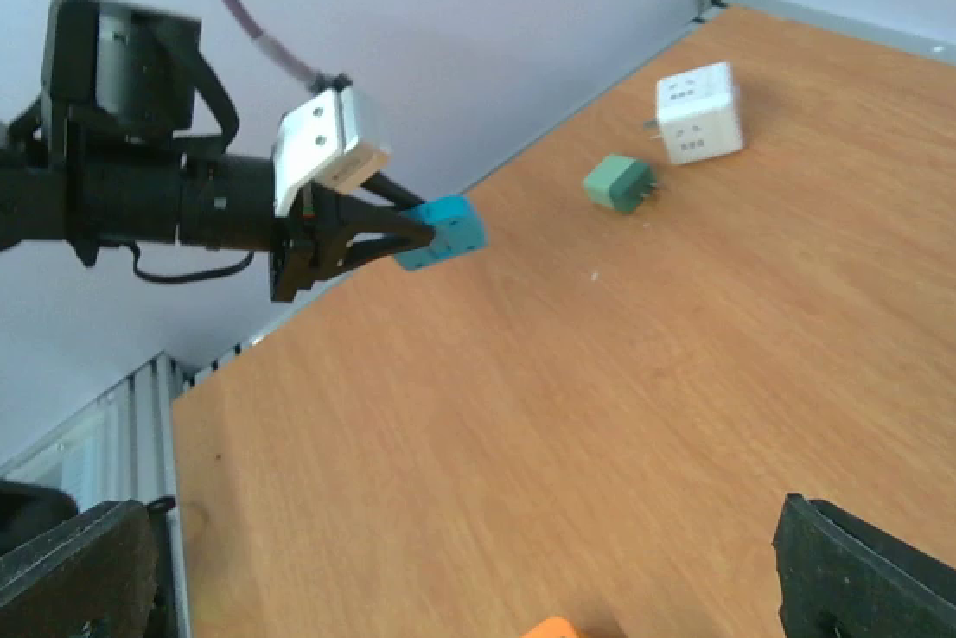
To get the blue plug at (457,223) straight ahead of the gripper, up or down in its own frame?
Down.
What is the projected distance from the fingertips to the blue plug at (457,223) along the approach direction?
350 millimeters.
